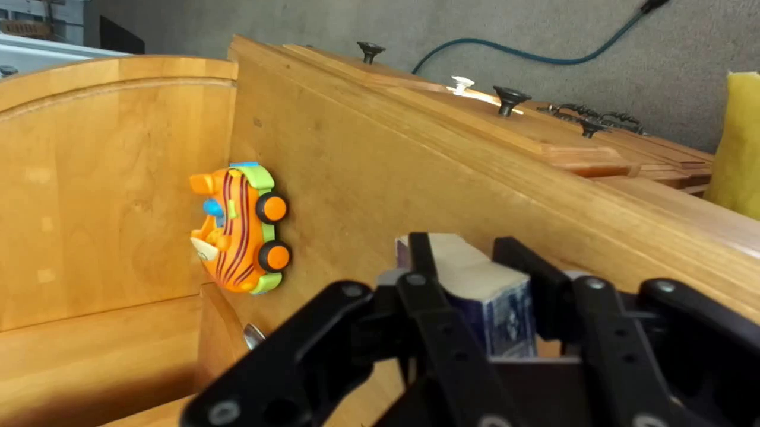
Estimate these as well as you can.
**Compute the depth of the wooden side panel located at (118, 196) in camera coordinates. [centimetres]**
The camera is 43.1 centimetres from the wooden side panel located at (118, 196).

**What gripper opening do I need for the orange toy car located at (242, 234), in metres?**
Best guess: 0.082 metres.

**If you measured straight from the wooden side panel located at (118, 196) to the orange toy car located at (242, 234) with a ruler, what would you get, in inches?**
Approximately 6.1 inches.

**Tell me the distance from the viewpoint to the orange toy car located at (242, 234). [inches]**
That's 14.8 inches.

